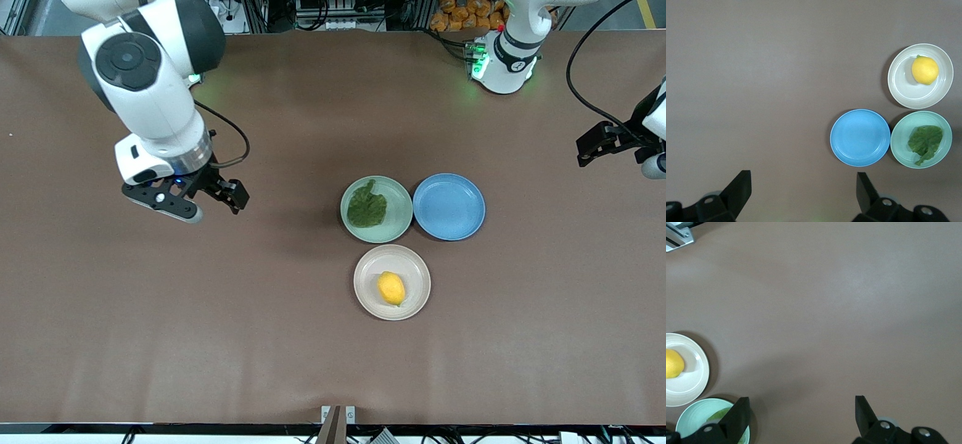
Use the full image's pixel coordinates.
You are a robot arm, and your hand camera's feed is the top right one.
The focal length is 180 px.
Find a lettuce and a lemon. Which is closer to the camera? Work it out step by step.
Lettuce: at (926, 141), depth ≈ 58.0 cm
Lemon: at (925, 69), depth ≈ 50.3 cm
Compare the depths: 50.3 < 58.0
Answer: lemon
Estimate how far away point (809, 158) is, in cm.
63.2
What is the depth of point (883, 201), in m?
0.105
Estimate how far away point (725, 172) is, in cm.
65.6
